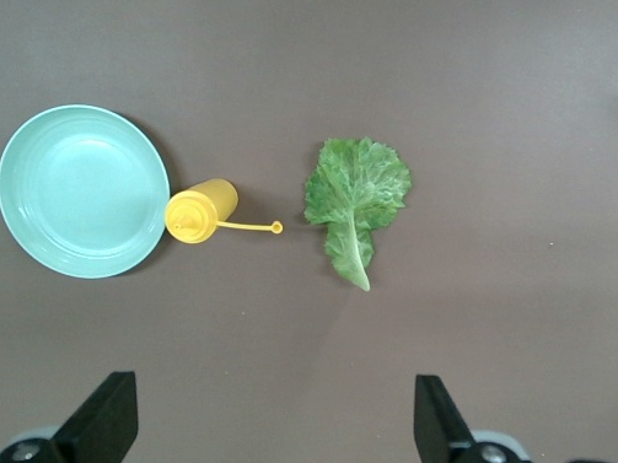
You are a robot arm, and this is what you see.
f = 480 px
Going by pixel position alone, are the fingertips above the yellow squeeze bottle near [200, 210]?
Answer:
no
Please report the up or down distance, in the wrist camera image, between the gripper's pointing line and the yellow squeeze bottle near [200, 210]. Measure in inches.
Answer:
up: 1.3 inches
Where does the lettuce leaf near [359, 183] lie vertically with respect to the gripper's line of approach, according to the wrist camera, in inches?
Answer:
up: 1.9 inches
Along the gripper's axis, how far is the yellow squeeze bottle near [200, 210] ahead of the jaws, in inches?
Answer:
~10.1 inches
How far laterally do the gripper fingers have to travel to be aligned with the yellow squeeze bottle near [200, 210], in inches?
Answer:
left: 3.3 inches
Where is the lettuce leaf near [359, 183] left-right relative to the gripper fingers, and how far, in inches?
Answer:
right: 2.7 inches
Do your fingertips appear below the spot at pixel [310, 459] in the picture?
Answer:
no
